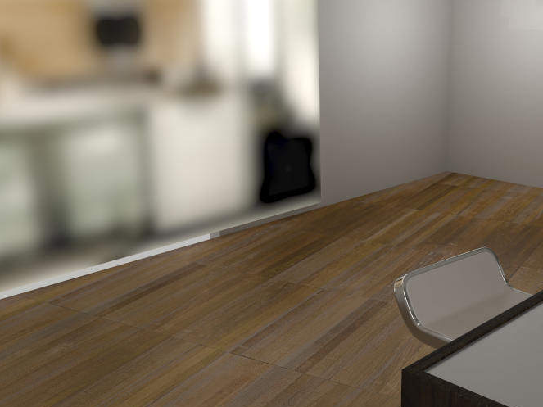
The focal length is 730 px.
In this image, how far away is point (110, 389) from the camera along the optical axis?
10.2 feet

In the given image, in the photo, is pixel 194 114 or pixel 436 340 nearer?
pixel 436 340

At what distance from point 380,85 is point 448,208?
3.84 feet

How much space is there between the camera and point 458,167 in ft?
21.8

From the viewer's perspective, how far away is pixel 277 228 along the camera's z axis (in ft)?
17.0

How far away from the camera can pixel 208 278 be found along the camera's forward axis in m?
4.30

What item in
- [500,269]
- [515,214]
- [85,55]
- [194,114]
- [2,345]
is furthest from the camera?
[515,214]

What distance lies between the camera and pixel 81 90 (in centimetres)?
417

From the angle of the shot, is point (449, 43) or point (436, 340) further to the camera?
point (449, 43)

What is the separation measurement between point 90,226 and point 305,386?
74.7 inches

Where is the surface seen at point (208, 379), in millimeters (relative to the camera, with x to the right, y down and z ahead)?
(-267, 751, 3140)

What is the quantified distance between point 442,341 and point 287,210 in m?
3.67

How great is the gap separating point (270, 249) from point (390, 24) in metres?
2.29

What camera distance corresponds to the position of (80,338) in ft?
11.8

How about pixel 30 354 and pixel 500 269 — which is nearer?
pixel 500 269

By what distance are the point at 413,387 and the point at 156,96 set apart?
3.87 meters

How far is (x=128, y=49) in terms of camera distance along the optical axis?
4.32m

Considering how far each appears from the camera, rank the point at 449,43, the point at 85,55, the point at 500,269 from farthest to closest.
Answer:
the point at 449,43 > the point at 85,55 > the point at 500,269

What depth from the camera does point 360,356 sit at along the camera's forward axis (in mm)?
3276

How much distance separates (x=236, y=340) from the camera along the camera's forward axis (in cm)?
349

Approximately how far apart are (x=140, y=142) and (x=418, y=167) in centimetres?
290

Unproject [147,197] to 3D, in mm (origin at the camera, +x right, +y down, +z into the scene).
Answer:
(-769, -37, 4596)

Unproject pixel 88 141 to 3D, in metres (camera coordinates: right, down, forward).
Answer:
(-1.05, -0.36, 4.26)
